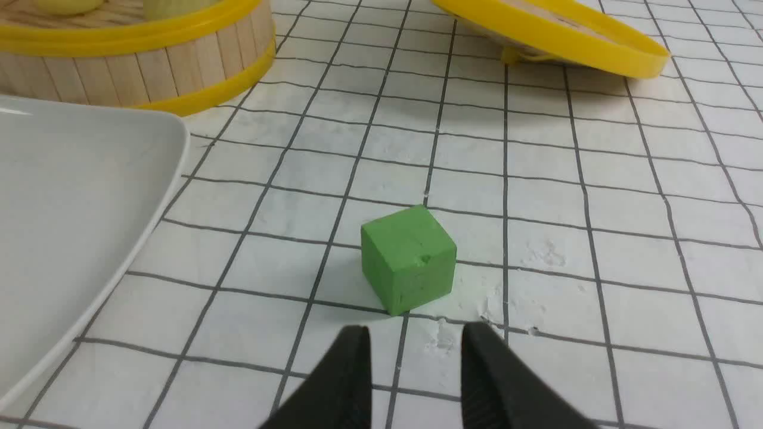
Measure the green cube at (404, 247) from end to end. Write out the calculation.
Physical span ≈ 4.6 cm
Edges: (391, 214), (427, 301)
Span in the image = sqrt((427 - 391)^2 + (301 - 214)^2) = 94 px
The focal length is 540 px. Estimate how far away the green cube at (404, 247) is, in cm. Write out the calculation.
Depth = focal length * physical span / span in the image = 540 * 4.6 / 94 = 26.4 cm
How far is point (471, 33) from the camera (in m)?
0.494
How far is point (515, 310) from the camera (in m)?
0.266
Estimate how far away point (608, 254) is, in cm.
29.5
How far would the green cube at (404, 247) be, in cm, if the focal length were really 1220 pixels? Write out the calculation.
Depth = focal length * physical span / span in the image = 1220 * 4.6 / 94 = 59.7 cm
